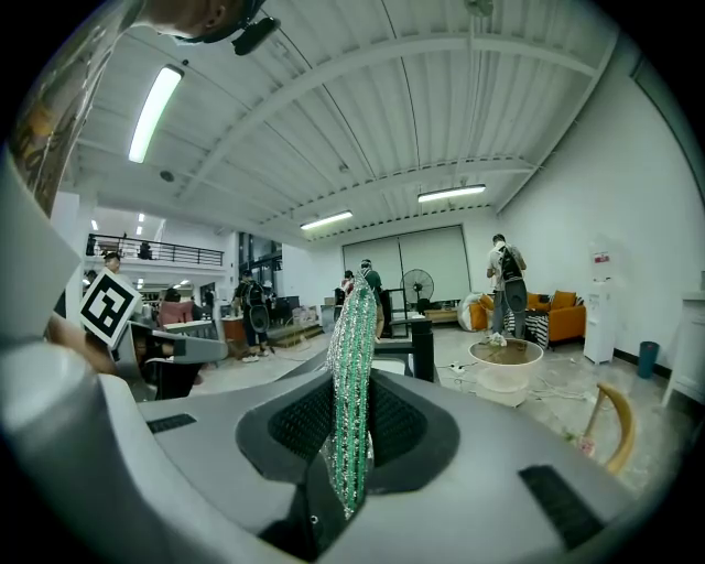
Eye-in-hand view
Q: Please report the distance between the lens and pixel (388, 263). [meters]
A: 4.652 m
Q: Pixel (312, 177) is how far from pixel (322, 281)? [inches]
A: 125.4 in
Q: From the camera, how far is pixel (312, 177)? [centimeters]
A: 235.5 cm
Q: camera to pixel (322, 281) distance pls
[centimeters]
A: 510.5 cm
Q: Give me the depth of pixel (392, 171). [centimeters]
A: 236.4 cm
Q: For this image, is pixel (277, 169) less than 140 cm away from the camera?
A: No
